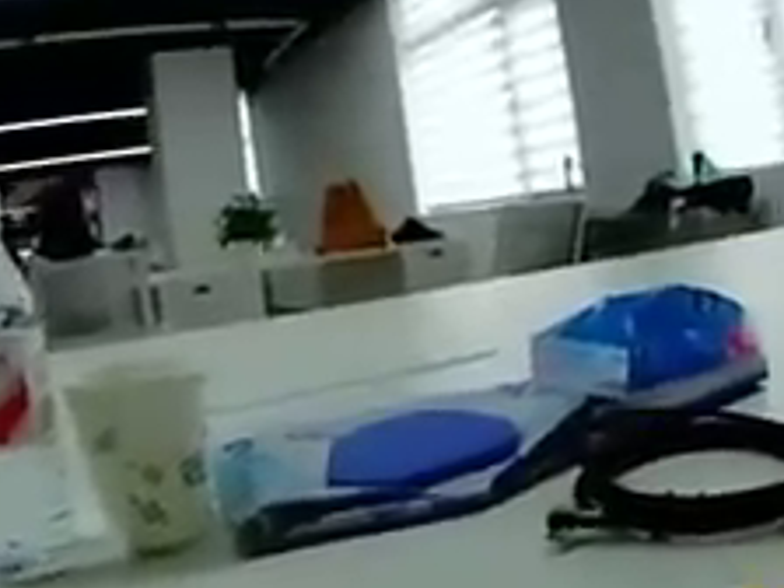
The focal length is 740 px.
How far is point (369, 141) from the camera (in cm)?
524.6
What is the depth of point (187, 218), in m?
5.159
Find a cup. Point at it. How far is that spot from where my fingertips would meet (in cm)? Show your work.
Where the fingertips would meet: pixel (299, 546), depth ≈ 12.4 cm
Cup: pixel (138, 414), depth ≈ 31.9 cm
Forward = object depth - fingertip depth = 31.9 - 12.4 = 19.5 cm
Right of the fingertips ≈ -7.5 cm
Down from the fingertips ≈ 1.8 cm
Distance = √(forward² + right² + down²) = √(19.5² + (-7.5)² + 1.8²) = 21.0 cm
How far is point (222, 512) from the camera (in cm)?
36.0
